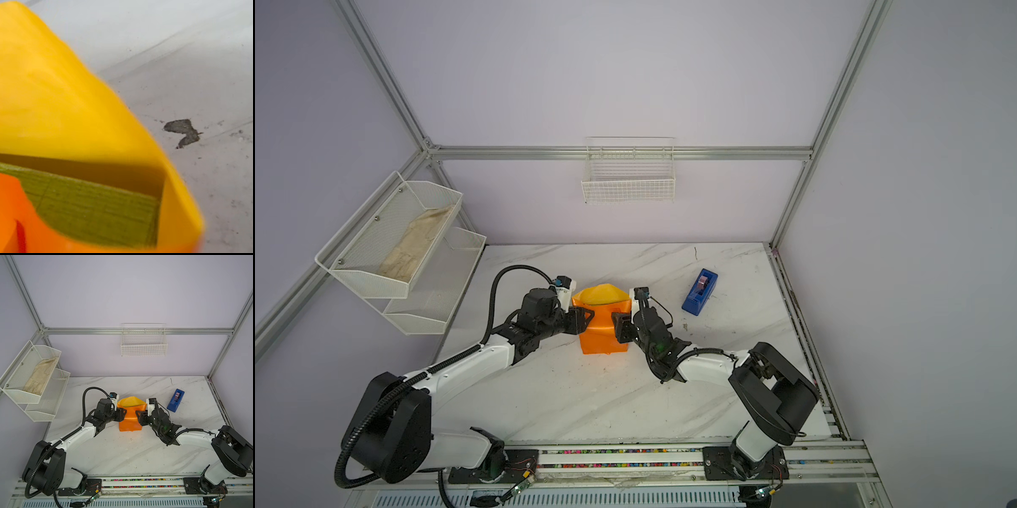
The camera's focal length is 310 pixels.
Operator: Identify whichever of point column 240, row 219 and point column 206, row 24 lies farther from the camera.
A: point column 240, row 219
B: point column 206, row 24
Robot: B
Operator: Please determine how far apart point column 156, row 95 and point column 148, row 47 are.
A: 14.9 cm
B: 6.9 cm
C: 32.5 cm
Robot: B
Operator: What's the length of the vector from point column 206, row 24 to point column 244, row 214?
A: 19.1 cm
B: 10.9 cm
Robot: A
